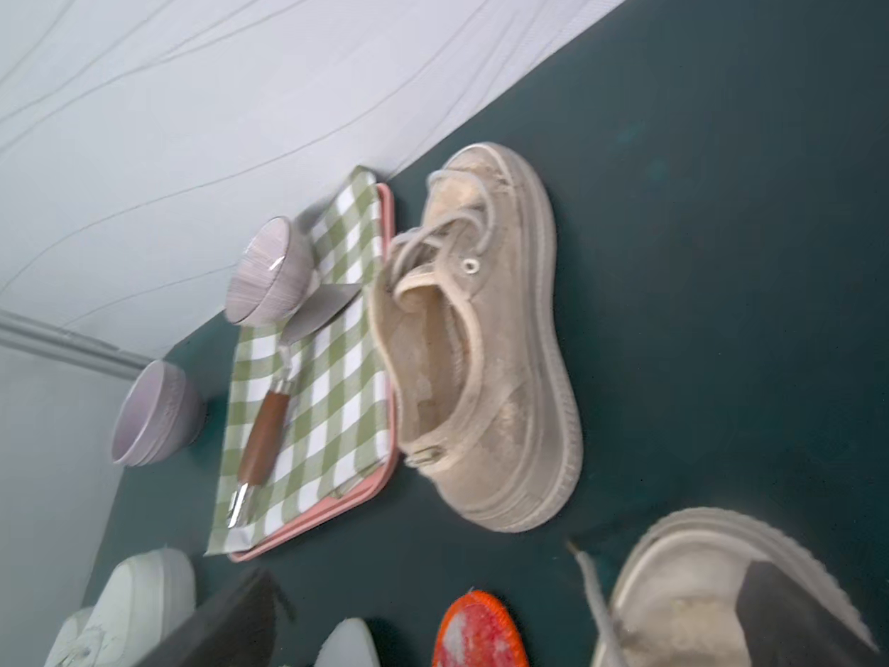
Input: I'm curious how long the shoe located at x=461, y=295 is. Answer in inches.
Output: 9.0 inches.
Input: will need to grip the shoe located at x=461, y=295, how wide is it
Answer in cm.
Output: 9.8 centimetres.
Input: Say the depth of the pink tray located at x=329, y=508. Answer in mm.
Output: 349 millimetres.
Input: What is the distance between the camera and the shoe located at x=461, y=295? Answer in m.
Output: 0.239 metres.
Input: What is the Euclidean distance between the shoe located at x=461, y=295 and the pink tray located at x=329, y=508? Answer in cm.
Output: 20.5 centimetres.
